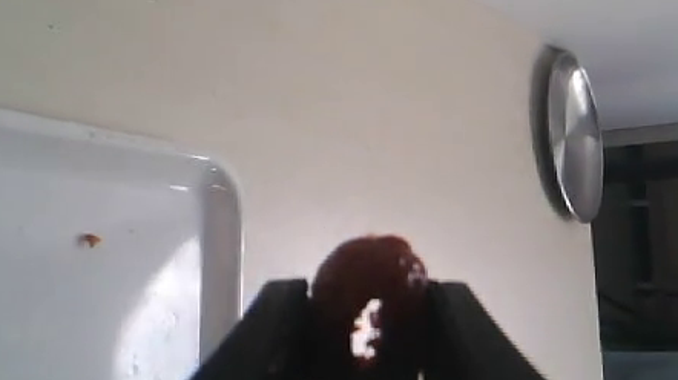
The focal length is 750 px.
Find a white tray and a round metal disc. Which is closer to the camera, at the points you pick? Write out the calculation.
White tray: at (31, 343), depth ≈ 27.8 cm
Round metal disc: at (572, 121), depth ≈ 89.3 cm
Comparison: 27.8 < 89.3
Closer: white tray
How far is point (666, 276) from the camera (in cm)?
360.5
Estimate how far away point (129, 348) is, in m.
0.315
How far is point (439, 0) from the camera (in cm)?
62.0
